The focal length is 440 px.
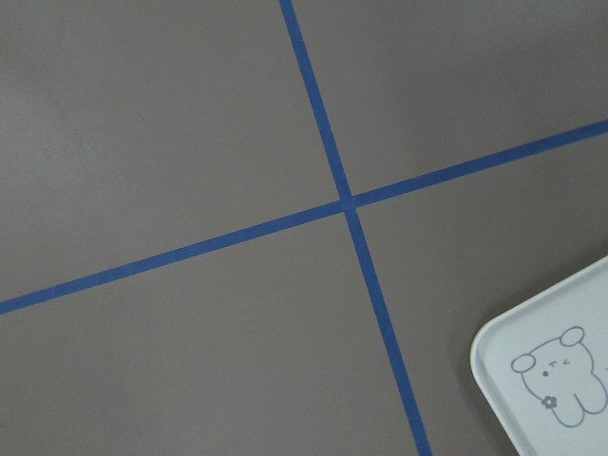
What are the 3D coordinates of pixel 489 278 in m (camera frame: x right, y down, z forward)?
(0.140, 0.037, 0.335)

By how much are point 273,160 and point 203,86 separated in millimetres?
86

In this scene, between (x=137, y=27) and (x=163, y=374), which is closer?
(x=163, y=374)

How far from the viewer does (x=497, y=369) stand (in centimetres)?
32.7

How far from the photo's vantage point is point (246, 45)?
367 mm

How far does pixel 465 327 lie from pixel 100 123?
0.338 metres

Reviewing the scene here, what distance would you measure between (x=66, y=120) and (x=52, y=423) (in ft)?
0.822

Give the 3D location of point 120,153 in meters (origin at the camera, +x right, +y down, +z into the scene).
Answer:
(-0.154, -0.064, 0.368)

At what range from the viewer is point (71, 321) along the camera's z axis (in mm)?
361

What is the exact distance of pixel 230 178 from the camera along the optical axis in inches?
14.12

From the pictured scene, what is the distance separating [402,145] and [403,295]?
0.386 ft

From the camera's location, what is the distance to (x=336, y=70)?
0.358m

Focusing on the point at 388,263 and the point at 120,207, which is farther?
the point at 120,207

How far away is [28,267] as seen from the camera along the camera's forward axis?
1.206 feet

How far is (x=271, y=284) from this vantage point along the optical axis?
349 millimetres

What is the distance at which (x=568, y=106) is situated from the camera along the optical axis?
1.115ft

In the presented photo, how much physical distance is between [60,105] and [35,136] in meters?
0.033

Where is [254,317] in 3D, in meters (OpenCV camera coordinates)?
(-0.040, 0.069, 0.348)

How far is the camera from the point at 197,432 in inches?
13.60

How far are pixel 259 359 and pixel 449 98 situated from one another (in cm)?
25.4
